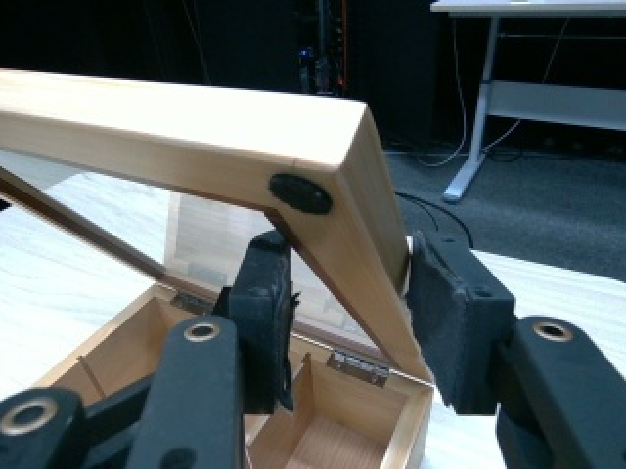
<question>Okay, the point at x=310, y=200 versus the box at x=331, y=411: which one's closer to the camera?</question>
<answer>The point at x=310, y=200.</answer>
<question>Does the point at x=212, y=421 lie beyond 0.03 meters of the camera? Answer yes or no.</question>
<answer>Yes.</answer>
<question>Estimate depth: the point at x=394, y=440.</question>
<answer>0.21 meters.</answer>
